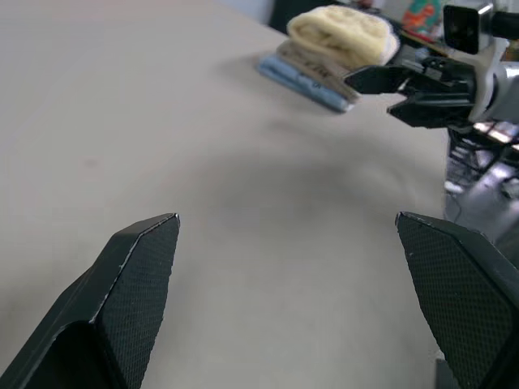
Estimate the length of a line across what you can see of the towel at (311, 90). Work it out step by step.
True span ≈ 16.2 cm
Opposite edges: (261, 60), (345, 111)
Apparent span = √((345 − 261)² + (111 − 60)²) = 98 px
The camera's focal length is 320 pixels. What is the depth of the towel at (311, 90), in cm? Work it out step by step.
Distance = focal length × true span ÷ apparent span = 320 × 16.2 ÷ 98 = 52.9 cm
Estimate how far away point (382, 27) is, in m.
0.492
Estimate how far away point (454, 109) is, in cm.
29.0
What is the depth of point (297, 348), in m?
0.188
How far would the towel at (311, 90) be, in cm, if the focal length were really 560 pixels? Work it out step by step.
Distance = focal length × true span ÷ apparent span = 560 × 16.2 ÷ 98 = 92.6 cm
